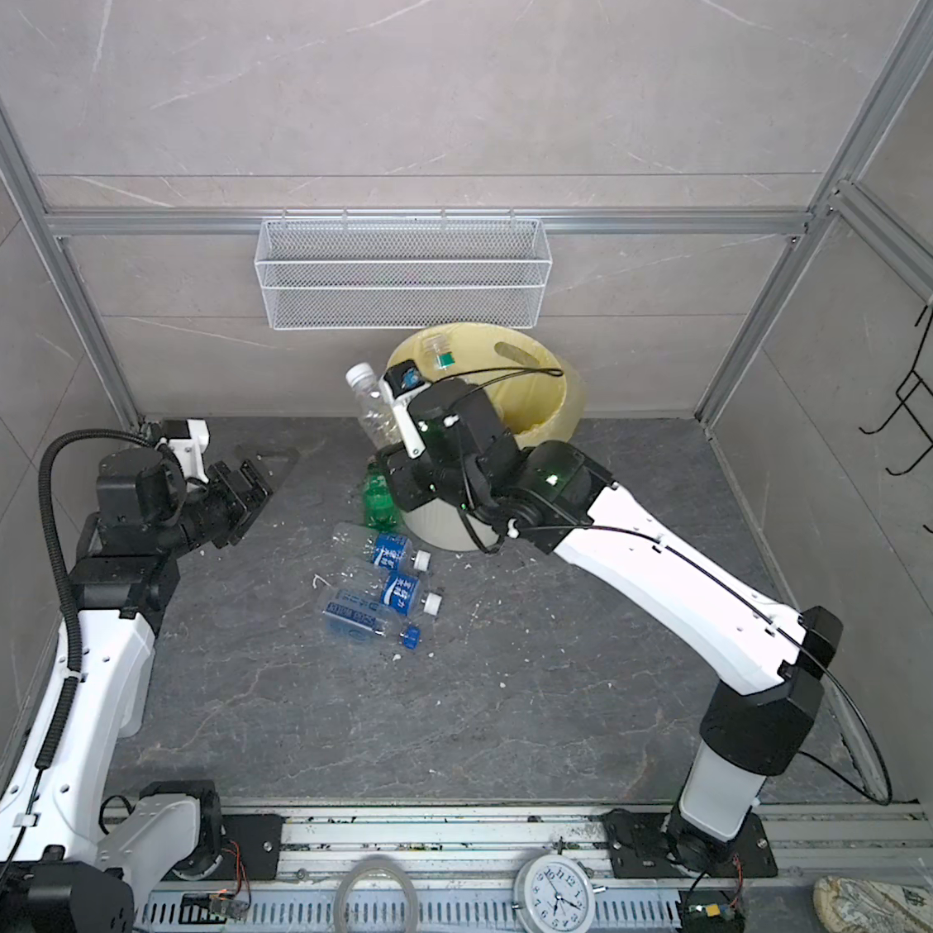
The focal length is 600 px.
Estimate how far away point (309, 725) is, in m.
0.848
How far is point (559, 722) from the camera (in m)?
0.852
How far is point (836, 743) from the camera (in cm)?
83.8
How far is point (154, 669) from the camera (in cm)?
90.1
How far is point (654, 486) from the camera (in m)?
1.124
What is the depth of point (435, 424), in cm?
50.3
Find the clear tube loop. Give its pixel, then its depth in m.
(364, 862), 0.760 m
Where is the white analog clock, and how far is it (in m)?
(555, 892), 0.687 m
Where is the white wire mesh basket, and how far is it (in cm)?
(294, 276), 90.8 cm
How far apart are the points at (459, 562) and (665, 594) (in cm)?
56.9
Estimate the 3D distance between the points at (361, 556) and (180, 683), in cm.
32.7
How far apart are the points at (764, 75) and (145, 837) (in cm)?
114.0
